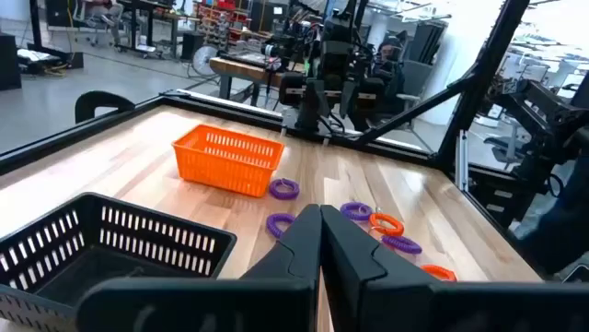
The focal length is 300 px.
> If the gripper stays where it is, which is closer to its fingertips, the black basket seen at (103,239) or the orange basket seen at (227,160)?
The black basket.
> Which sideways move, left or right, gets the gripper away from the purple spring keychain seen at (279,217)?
Right.
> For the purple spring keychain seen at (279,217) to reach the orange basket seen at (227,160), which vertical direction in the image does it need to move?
Up.
